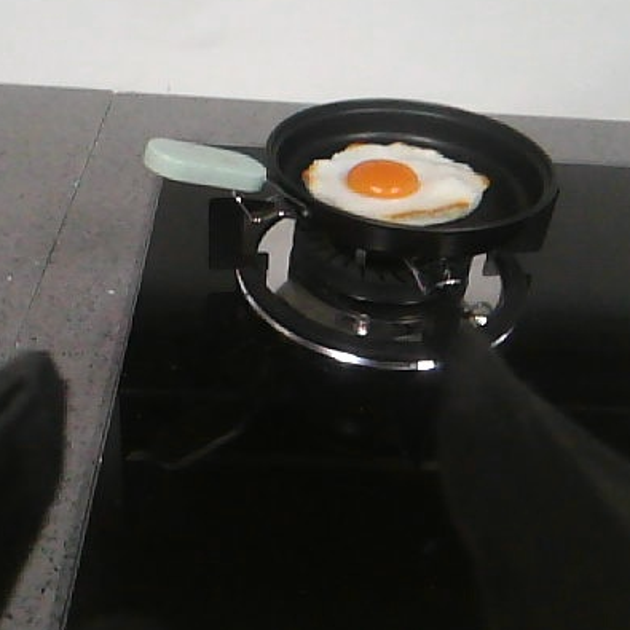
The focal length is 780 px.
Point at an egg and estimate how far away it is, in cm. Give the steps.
Position in the image: (401, 182)
Opposite edges: (310, 165), (479, 199)
Apparent span = sqrt((479 - 310)^2 + (199 - 165)^2) = 172 px
Real span: about 9.9 cm
Depth = focal length * real span / apparent span = 780 * 9.9 / 172 = 44.9 cm
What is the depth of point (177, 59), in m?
0.694
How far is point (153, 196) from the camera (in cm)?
56.4
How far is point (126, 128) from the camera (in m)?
0.651
